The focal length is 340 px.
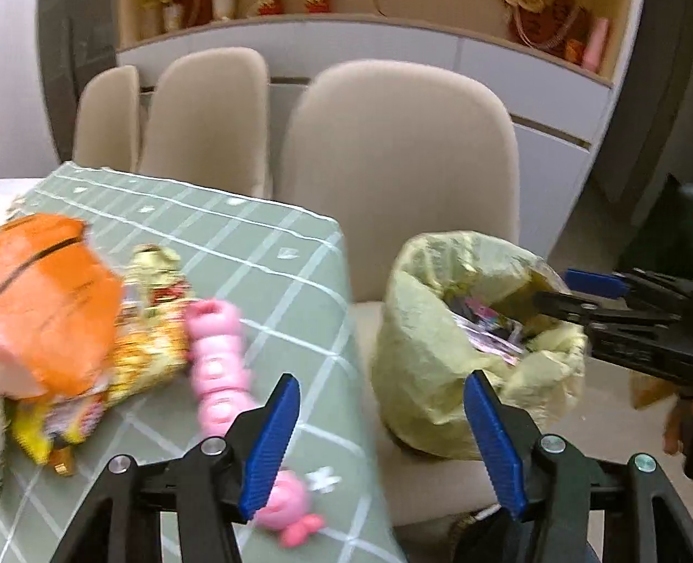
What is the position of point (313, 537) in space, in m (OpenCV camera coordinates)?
(-0.019, 0.123, 0.129)

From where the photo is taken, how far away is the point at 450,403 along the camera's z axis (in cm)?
25.7

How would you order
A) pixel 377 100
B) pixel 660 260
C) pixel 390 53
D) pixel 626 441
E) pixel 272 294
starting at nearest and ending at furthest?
pixel 272 294 < pixel 377 100 < pixel 390 53 < pixel 626 441 < pixel 660 260

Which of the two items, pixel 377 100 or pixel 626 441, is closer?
pixel 377 100

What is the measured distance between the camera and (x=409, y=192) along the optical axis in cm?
53.1

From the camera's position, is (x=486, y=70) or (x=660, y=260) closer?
(x=486, y=70)

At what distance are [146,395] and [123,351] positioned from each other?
0.046 metres

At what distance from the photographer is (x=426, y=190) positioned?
53.0 cm

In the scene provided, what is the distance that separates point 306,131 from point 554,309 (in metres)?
0.425

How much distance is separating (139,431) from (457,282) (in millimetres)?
353

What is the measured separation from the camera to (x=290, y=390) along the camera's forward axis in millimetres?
110

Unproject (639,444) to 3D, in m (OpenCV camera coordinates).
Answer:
(1.119, 0.623, 0.811)

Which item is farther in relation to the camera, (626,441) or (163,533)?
(626,441)

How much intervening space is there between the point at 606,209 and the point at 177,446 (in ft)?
9.358

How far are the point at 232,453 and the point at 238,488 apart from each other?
0.010 meters

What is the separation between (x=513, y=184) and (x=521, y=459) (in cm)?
56.8

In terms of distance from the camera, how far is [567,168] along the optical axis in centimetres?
75.3

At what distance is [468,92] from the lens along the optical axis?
474 millimetres

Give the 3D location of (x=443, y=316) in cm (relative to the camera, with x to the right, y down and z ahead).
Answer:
(8.3, 3.0, 28.1)

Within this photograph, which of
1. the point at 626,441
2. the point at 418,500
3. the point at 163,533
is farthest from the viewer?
the point at 626,441

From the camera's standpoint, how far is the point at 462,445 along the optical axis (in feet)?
0.933

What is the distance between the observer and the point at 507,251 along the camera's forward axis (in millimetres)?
374

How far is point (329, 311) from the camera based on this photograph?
0.232 m
